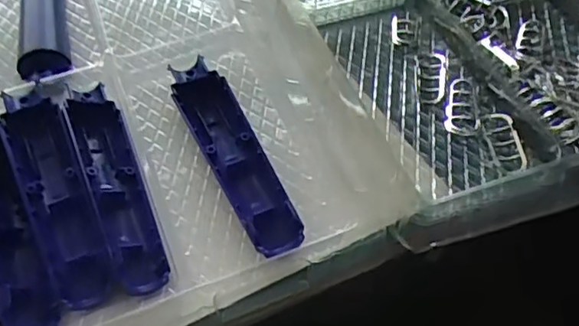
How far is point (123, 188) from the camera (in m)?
0.37
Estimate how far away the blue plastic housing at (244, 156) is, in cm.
39.7
